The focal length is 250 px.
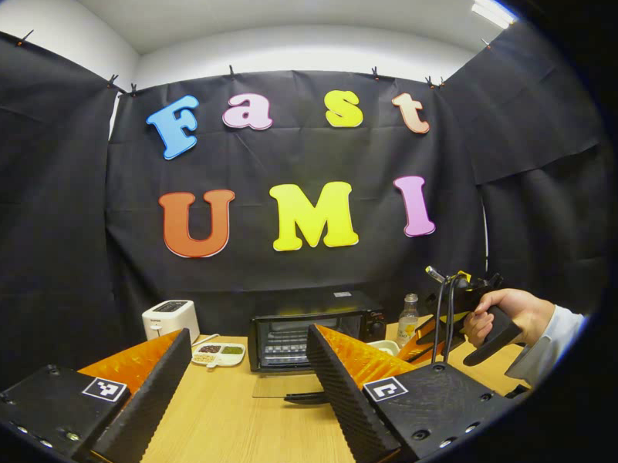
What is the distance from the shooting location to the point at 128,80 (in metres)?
1.175

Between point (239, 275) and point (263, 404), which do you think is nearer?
point (263, 404)

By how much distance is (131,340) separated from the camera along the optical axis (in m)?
0.842

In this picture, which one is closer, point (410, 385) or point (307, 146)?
point (410, 385)

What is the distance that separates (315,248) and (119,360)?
962 millimetres

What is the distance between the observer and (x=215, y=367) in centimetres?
57.2

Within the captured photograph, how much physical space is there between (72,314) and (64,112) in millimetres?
985

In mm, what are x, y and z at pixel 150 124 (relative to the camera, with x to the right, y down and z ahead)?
(-749, -613, 923)

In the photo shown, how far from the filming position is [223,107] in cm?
100.1

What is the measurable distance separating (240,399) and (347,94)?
148.8cm

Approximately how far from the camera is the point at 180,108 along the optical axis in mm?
958

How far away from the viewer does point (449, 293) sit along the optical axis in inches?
11.39

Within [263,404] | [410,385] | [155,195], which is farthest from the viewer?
[155,195]

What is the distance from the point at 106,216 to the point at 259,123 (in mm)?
884

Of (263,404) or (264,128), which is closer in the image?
(263,404)

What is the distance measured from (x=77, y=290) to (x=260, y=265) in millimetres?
783

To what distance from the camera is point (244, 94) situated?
3.355ft

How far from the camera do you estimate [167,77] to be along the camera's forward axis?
1.154m

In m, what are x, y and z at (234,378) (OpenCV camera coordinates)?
(-0.171, 0.450, 0.526)

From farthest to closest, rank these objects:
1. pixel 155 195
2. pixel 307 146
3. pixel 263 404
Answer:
pixel 307 146 > pixel 155 195 > pixel 263 404

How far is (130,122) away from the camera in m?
0.893

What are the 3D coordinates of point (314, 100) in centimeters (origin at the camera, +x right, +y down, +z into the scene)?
(6.4, -74.2, 108.6)

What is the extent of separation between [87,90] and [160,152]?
568 millimetres
